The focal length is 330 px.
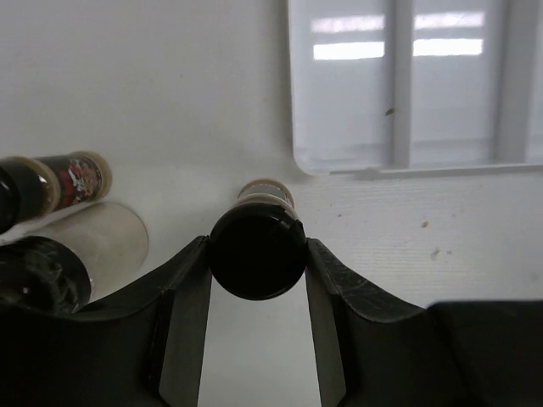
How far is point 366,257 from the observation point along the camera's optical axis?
278mm

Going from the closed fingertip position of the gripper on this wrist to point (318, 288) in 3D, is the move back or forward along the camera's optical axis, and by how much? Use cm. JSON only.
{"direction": "back", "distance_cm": 4.1}

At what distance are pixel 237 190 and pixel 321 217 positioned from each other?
0.232 ft

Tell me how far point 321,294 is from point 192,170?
18.8 centimetres

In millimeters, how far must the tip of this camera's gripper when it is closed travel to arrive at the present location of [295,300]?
153

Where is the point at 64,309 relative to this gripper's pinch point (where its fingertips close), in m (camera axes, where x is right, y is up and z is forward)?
(-0.104, -0.037, 0.023)

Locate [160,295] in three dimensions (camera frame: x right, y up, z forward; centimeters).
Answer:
(-2.8, -2.2, 8.3)

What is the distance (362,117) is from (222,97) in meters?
0.107

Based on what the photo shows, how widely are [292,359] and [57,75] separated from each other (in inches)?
11.94

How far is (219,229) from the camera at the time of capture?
0.135m

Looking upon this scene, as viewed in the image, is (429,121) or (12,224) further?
(429,121)

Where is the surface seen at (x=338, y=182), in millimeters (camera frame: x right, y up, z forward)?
(52, 20, 265)

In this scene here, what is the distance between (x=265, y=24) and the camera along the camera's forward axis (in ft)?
0.788

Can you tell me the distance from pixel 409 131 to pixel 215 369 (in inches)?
10.32

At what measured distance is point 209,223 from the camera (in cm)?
27.2

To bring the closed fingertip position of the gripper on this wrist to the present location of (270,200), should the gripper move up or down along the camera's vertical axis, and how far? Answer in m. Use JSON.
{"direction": "up", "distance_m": 0.020}

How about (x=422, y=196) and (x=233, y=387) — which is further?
(x=233, y=387)

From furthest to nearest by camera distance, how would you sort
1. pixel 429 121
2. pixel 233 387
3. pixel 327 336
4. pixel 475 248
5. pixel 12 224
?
pixel 233 387 > pixel 475 248 > pixel 429 121 > pixel 12 224 > pixel 327 336

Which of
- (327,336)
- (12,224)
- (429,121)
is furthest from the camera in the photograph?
(429,121)

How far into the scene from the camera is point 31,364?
0.042 meters

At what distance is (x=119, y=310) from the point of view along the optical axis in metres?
0.069

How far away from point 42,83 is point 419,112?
0.944 ft

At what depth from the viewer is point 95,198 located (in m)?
0.255

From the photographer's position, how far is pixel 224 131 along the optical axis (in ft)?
0.842

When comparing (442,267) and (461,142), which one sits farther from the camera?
(442,267)

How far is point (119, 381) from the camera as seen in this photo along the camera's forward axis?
0.203ft

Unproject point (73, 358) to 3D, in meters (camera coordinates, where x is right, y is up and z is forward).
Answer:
(-0.030, -0.023, 0.050)
